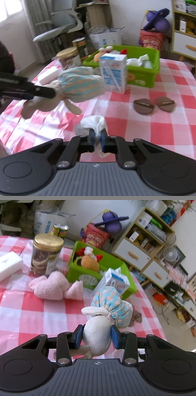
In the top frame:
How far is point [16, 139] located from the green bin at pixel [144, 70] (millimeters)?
Close to 414 mm.
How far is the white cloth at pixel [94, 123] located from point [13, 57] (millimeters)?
Close to 1851 mm.
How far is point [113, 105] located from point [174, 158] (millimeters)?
Close to 235 mm.
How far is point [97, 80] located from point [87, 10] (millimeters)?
Close to 1284 mm.
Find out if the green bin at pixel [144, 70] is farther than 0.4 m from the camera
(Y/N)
N
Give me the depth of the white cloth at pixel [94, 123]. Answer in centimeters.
Approximately 13.0 cm.
